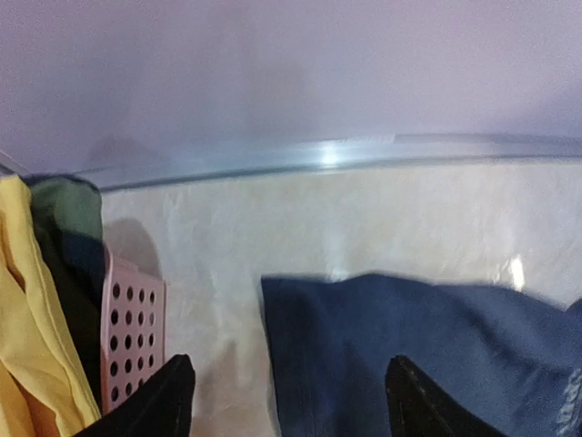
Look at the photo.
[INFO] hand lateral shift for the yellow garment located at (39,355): Left by 10 cm
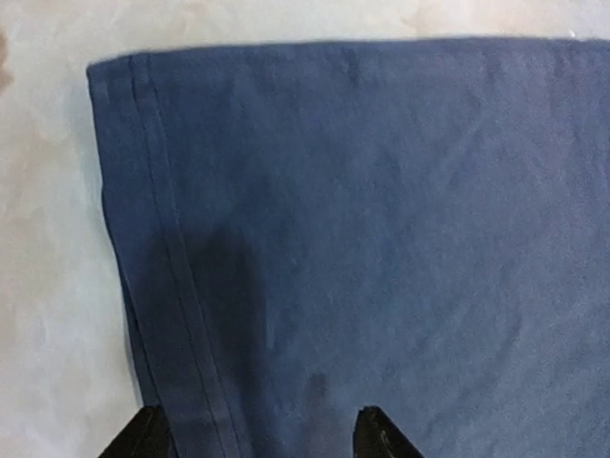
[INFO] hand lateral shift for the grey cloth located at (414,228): Right by 6 cm
